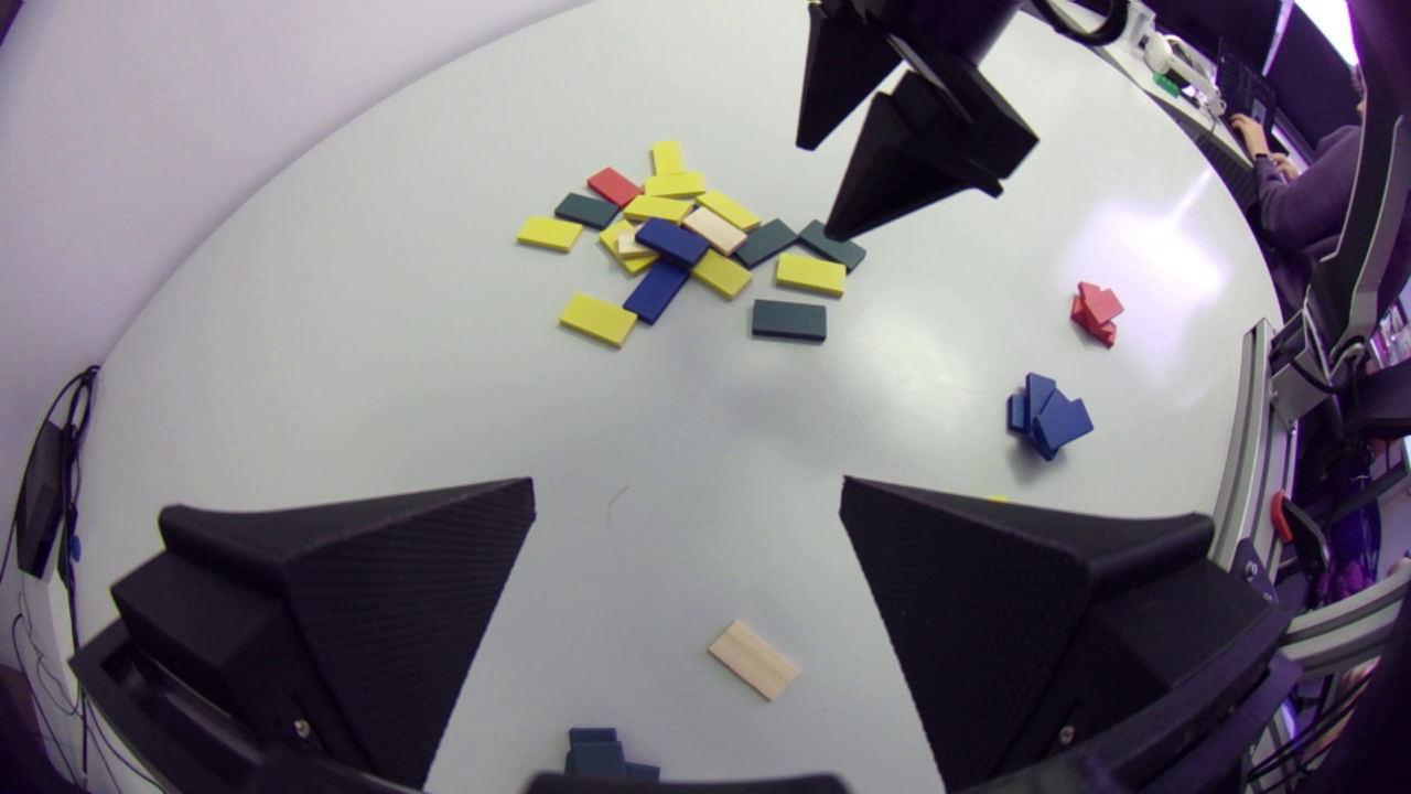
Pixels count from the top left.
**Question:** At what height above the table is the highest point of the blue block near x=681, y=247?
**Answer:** The top of the blue block near x=681, y=247 is 0.6 inches above the table.

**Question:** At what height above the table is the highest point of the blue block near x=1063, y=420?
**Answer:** The top of the blue block near x=1063, y=420 is 0.9 inches above the table.

